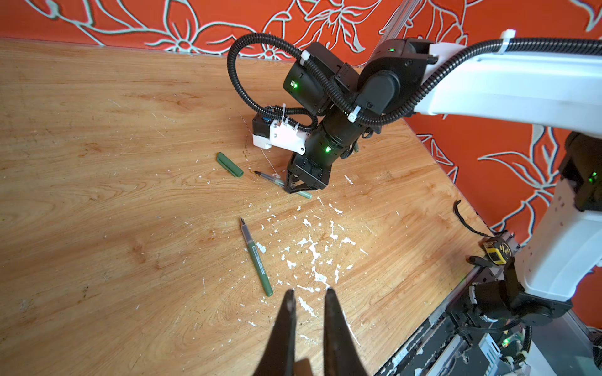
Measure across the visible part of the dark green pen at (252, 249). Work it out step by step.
Real size ≈ 12.2 cm
Edge pixels: (241, 218), (269, 295)
Size in pixels = √((269 − 241)² + (295 − 218)²) = 82 px
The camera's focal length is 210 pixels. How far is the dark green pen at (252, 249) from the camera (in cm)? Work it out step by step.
Depth = focal length × real size / size in pixels = 210 × 12.2 / 82 = 31.2 cm
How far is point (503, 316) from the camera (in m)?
0.398
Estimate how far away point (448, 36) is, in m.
0.657
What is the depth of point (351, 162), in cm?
53.0
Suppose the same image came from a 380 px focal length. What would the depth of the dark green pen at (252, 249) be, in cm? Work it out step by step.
Depth = focal length × real size / size in pixels = 380 × 12.2 / 82 = 56.5 cm
